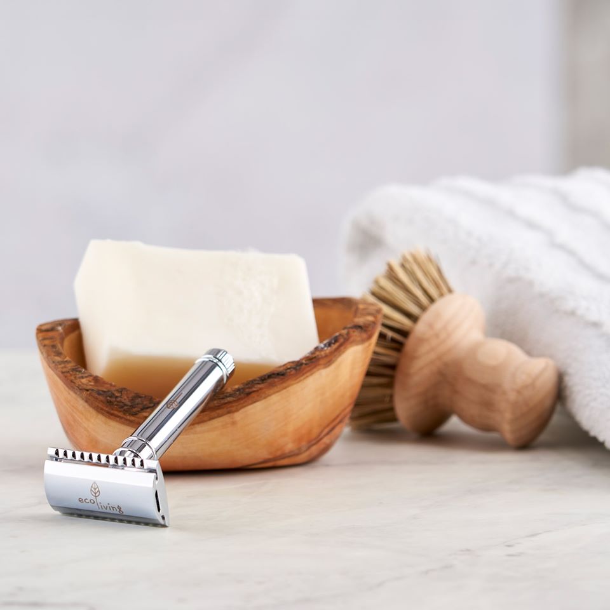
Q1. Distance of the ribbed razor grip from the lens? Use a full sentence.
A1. The camera is separated from the ribbed razor grip by 41.5 centimetres.

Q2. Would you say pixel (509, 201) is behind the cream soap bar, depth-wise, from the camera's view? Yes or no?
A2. yes

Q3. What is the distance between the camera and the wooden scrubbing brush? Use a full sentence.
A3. The wooden scrubbing brush lies at roughly 51.5 centimetres from the camera.

